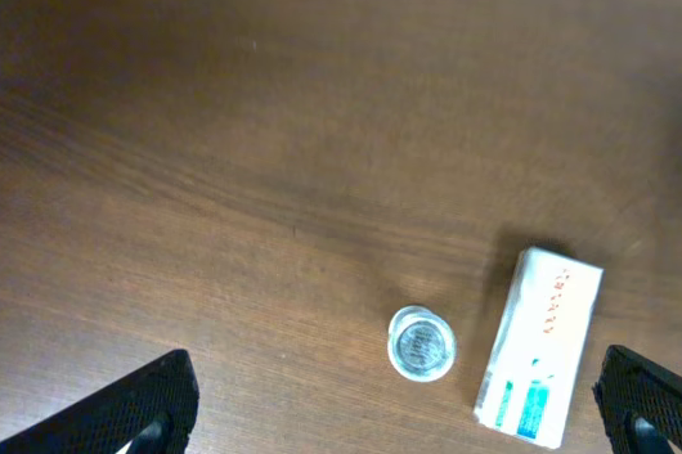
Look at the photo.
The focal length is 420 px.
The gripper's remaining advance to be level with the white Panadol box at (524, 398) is 12.3 cm.
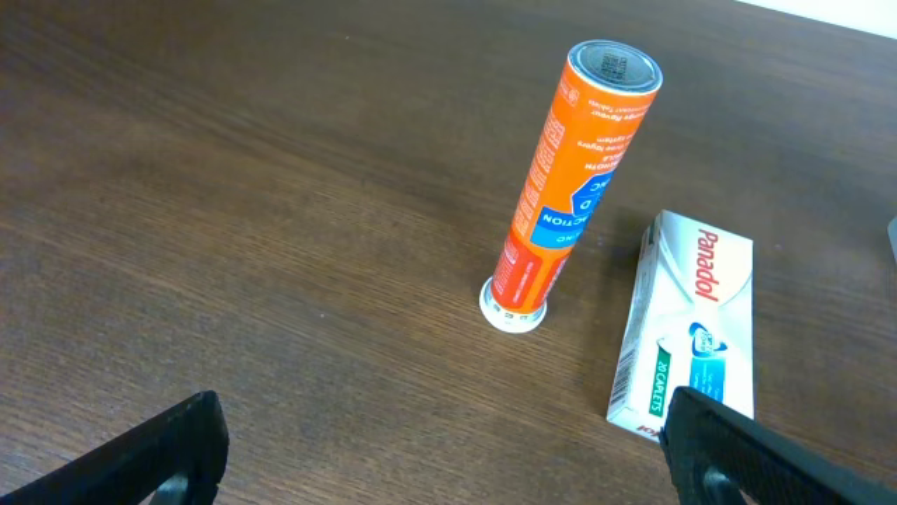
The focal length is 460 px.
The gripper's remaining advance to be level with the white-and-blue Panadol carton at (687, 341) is 9.7 cm.
